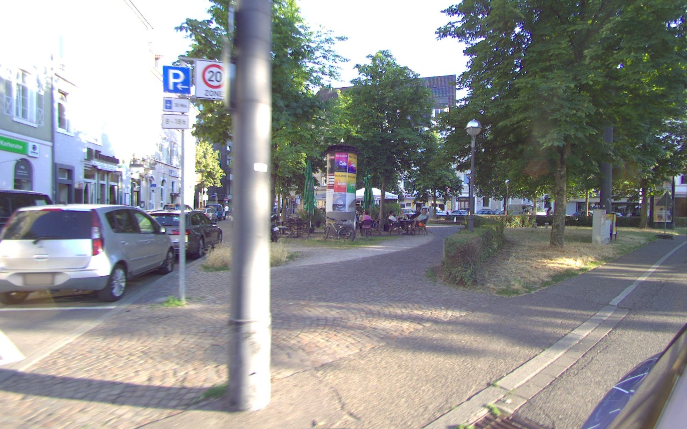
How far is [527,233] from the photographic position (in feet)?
55.6

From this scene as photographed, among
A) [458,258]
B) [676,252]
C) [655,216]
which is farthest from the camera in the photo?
[655,216]

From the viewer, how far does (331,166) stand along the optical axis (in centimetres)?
1561

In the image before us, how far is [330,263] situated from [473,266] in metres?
3.35

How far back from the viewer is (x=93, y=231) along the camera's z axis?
5395 millimetres

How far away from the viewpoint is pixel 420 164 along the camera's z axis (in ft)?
67.7

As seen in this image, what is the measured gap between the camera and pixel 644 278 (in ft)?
24.7

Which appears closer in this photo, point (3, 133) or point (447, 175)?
point (3, 133)

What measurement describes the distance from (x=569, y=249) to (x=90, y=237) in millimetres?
12289

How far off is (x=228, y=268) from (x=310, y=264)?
6.09 feet

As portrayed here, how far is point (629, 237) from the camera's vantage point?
16.2 meters

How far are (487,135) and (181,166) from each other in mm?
35778

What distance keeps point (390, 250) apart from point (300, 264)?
154 inches

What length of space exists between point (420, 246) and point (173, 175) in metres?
33.3

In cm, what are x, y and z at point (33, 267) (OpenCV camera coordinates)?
(-445, 81, 516)

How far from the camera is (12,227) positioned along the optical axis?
523cm

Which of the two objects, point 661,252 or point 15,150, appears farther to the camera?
point 15,150

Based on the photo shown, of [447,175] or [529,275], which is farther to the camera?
[447,175]

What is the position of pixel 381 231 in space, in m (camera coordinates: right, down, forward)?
(2.38, 1.12, 19.93)

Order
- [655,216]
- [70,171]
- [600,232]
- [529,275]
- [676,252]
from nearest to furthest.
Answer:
1. [529,275]
2. [676,252]
3. [600,232]
4. [70,171]
5. [655,216]

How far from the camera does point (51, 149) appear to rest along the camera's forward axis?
18876 millimetres

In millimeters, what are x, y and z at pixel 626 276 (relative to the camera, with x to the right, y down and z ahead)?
(6346, 1394, 7834)

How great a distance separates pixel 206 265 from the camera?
825cm
